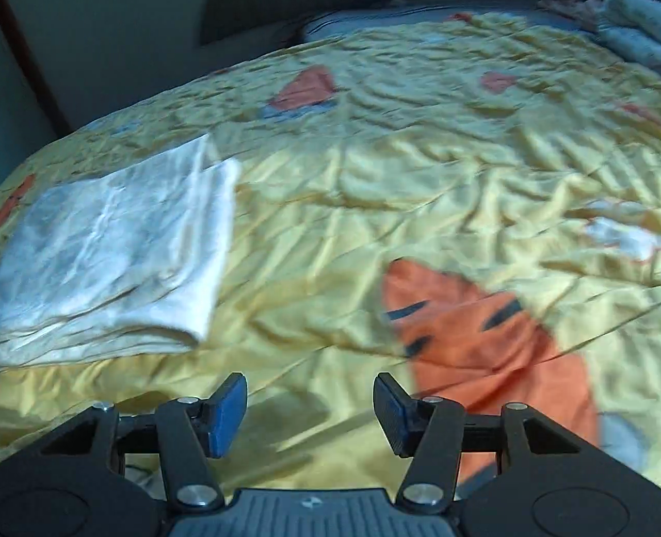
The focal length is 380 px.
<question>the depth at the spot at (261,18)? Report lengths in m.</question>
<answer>It's 1.218 meters away.</answer>
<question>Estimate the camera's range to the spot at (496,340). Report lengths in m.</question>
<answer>0.189 meters from the camera.</answer>
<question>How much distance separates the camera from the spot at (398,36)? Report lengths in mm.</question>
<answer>It's roughly 634 millimeters from the lens.</answer>
